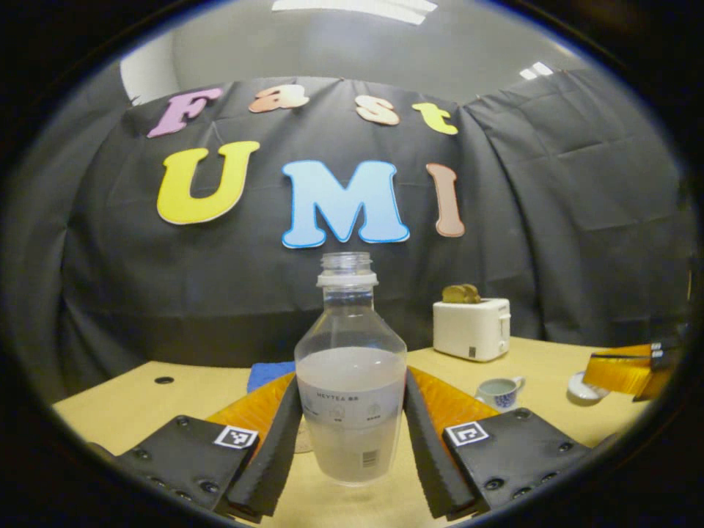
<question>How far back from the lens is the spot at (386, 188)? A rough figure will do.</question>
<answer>72cm</answer>
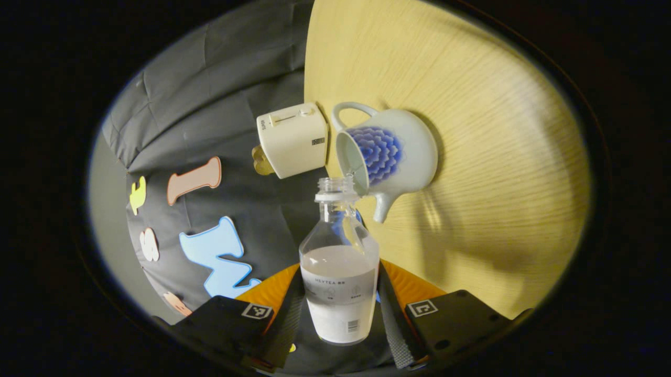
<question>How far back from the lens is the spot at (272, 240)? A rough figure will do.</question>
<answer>49cm</answer>
